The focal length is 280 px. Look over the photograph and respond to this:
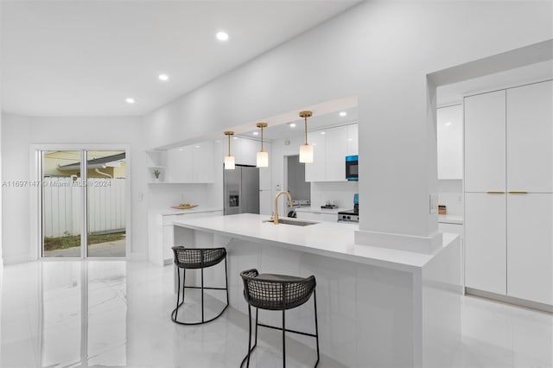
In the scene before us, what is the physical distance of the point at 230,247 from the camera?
10.3ft

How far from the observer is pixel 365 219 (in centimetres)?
211

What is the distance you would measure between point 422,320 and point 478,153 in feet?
8.74

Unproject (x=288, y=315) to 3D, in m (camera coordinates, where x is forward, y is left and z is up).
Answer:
(2.45, -0.10, -1.16)

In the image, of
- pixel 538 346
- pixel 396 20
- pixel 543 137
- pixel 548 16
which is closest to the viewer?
pixel 548 16

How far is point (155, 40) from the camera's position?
259 centimetres

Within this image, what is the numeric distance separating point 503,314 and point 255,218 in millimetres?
2909

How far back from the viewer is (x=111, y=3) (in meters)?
2.07

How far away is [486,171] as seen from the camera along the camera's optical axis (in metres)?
3.31

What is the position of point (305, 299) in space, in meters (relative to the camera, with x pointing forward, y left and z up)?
(1.94, -0.20, -0.80)

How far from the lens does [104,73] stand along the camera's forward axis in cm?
332

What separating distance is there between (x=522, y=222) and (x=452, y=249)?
1680mm

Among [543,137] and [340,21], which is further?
[543,137]

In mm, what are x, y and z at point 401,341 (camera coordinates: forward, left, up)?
(1790, -801, -1011)

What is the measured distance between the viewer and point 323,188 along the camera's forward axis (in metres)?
5.81

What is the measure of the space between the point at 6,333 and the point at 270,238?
265 centimetres

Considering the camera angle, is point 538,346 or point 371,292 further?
point 538,346

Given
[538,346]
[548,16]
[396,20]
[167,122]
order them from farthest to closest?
[167,122] → [538,346] → [396,20] → [548,16]

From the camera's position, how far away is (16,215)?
16.6 feet

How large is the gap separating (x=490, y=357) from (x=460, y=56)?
225cm

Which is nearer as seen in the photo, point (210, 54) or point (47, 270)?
point (210, 54)

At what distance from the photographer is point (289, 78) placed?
102 inches

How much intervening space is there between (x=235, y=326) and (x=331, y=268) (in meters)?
1.21
